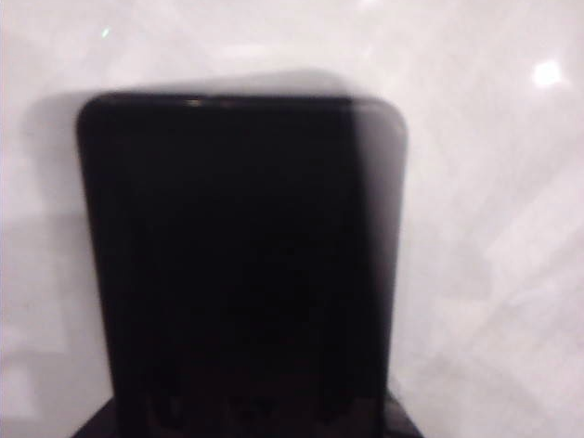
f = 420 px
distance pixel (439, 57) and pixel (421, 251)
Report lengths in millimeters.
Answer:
39 millimeters
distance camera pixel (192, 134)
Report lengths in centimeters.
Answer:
7.4 centimeters
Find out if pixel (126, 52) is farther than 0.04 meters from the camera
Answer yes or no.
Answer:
Yes
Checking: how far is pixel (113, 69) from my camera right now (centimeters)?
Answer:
8.4 centimeters
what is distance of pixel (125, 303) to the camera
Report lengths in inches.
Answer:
3.3 inches
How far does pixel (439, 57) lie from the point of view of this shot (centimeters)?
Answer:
7.9 centimeters
